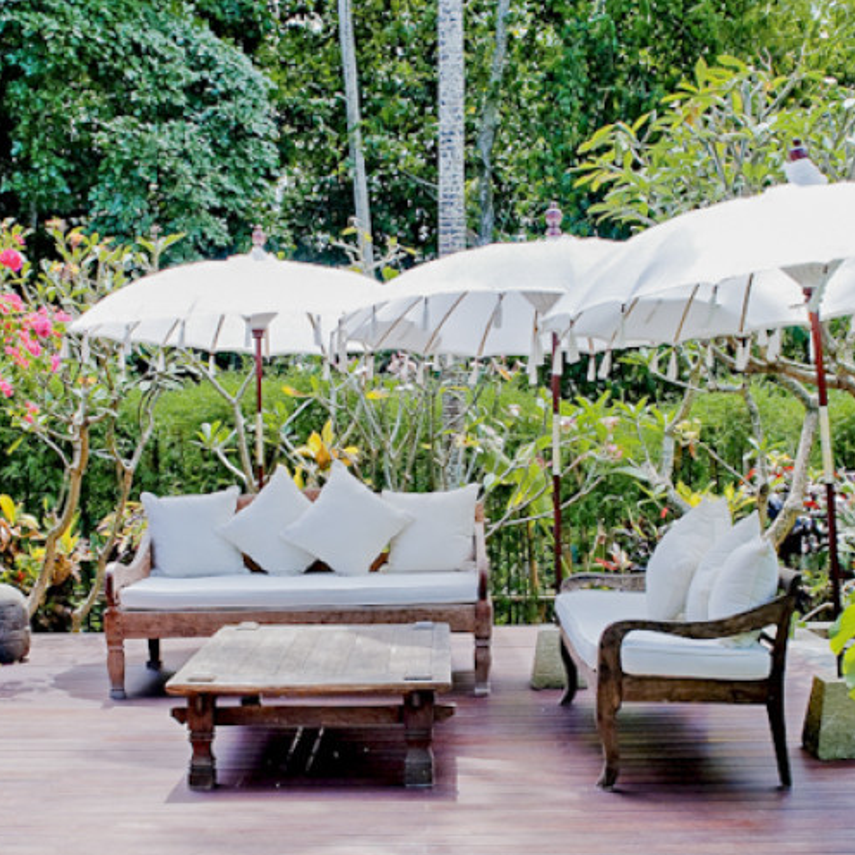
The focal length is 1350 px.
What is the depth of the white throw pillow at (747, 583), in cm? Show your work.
Edge pixels: (775, 550), (728, 642)
Actual size ≈ 39.2 cm
Size in pixels = √((775 − 728)² + (642 − 550)²) = 103 px
Distance from the camera = focal length × actual size ÷ size in pixels = 1350 × 39.2 ÷ 103 = 513.8 cm
